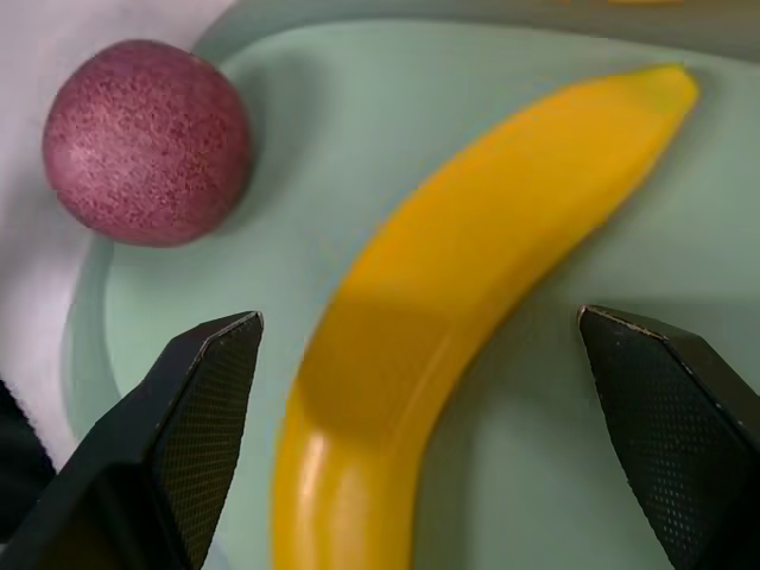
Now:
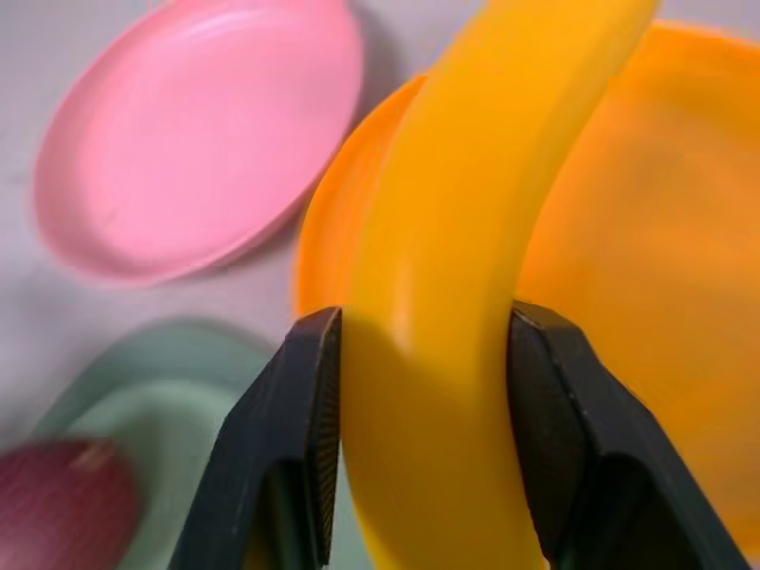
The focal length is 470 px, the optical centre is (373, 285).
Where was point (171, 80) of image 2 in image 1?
out of view
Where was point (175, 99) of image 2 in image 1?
out of view
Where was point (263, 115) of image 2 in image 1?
out of view
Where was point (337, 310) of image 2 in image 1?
on the gripper
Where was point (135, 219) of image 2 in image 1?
out of view
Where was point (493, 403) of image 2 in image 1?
moved
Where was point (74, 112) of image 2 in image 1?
out of view
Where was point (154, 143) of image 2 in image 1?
out of view
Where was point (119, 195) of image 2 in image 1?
out of view
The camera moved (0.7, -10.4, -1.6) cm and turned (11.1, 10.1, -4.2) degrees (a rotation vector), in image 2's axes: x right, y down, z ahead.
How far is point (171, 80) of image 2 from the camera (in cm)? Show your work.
Same point in image 1: out of view, so can't triangulate
Depth by eye: about 28.5 cm
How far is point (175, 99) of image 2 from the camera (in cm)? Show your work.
Same point in image 1: out of view, so can't triangulate
Depth by eye: about 27.8 cm
